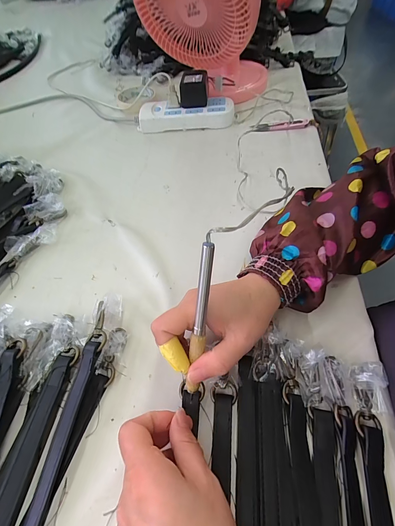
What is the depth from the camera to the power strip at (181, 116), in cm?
53.6
